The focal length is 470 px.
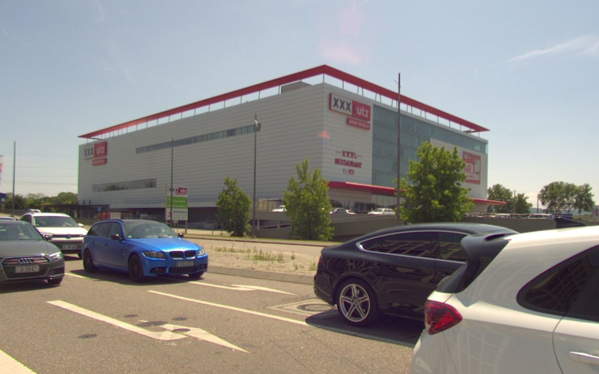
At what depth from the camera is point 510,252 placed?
7.68 feet

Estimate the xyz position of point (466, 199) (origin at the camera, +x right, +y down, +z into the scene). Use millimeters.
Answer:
(12145, 869, 33852)

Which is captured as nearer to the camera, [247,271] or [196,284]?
[196,284]

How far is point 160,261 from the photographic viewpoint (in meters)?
10.6

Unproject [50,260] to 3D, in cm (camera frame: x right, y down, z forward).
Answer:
(-522, 151, 970)

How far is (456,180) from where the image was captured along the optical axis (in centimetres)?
3419

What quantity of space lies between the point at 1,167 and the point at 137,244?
259ft

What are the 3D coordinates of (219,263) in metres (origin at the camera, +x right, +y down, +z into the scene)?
(-2.38, 2.22, 13.67)

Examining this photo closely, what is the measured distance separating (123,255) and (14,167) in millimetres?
62486

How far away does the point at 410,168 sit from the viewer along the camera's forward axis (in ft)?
115

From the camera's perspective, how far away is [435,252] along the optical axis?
2573mm

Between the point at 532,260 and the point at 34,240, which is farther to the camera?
the point at 34,240

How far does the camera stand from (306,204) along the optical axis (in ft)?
142

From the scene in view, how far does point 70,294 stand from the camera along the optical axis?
345 inches

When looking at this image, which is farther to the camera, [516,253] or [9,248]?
[9,248]

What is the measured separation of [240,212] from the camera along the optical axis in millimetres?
52071

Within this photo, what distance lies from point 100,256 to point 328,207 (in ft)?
111

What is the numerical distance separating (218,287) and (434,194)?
26.7 metres

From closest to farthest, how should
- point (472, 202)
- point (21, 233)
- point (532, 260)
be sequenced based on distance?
point (532, 260), point (21, 233), point (472, 202)

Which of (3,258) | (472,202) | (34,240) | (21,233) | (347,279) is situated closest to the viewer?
(347,279)

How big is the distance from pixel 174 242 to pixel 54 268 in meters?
2.63

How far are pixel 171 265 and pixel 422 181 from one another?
87.6 ft

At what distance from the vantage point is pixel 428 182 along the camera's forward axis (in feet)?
112
